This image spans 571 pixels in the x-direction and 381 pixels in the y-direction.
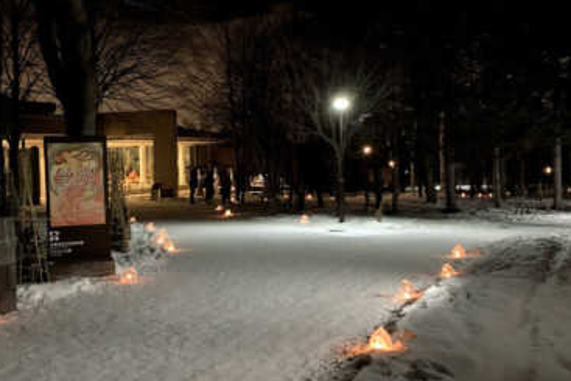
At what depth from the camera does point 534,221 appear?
1958 centimetres

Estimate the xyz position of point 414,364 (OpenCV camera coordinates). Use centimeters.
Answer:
(106, 144, 536)

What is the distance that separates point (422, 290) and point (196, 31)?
20946 millimetres

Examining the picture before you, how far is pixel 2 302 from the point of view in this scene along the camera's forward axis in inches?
293

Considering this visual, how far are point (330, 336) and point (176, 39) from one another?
1583cm

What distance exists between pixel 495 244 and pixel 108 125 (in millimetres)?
22470

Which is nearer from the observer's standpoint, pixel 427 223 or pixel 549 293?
pixel 549 293

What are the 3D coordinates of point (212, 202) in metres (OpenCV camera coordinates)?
(-3.35, 0.56, 28.75)

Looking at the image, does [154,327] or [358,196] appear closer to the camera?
[154,327]

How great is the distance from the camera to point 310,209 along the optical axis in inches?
994

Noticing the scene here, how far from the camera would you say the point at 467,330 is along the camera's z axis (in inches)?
262

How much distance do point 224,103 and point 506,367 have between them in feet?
80.2

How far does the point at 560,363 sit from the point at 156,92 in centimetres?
2333

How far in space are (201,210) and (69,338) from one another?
18.6 metres

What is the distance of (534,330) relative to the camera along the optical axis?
269 inches

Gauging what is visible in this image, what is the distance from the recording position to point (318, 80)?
25.0 m

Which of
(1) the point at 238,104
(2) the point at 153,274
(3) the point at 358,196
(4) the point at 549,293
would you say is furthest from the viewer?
(3) the point at 358,196

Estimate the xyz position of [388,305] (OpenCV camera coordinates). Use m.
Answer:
(1.27, 1.43, 8.02)

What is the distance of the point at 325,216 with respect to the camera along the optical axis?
2154cm

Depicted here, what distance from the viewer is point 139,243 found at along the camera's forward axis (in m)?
14.0

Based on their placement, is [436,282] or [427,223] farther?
[427,223]

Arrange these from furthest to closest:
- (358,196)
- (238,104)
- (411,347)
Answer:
(358,196) > (238,104) > (411,347)

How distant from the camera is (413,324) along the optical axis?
6753mm
